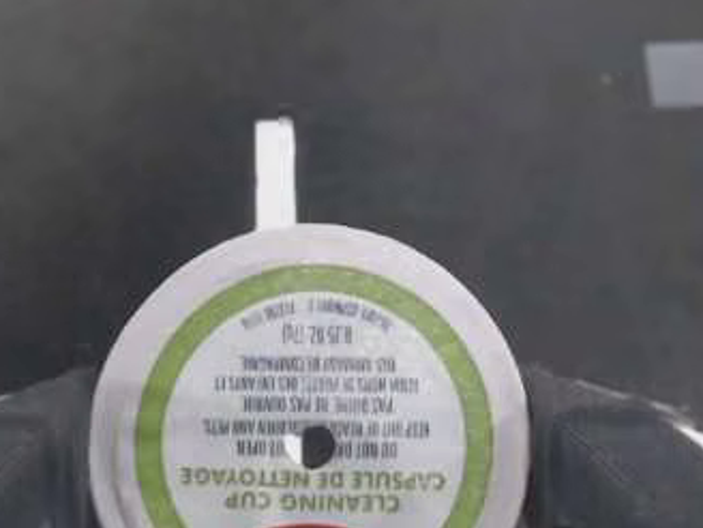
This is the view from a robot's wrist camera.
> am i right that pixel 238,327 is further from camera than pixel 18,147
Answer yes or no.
No
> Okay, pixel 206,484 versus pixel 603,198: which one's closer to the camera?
The closer one is pixel 206,484.
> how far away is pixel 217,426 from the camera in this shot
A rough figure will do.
Close to 12 centimetres.
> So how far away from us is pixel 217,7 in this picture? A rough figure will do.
Depth: 36 centimetres.
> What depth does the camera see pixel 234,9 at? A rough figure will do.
36 centimetres or so.
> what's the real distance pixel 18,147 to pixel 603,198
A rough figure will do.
I get 14 centimetres.
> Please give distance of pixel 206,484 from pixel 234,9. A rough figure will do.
Somewhere around 25 centimetres.
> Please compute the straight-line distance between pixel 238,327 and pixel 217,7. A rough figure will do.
Estimated: 25 centimetres.
